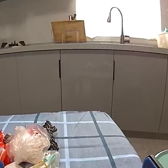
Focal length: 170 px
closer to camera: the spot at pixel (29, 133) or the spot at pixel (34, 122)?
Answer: the spot at pixel (29, 133)
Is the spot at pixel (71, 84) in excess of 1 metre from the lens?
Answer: yes
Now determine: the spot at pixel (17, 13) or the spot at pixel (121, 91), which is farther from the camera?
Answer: the spot at pixel (17, 13)
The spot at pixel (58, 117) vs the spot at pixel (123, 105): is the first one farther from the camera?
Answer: no
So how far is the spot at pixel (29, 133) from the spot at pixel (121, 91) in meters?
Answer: 1.07 metres
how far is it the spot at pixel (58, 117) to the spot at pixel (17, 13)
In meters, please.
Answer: 1.84 metres
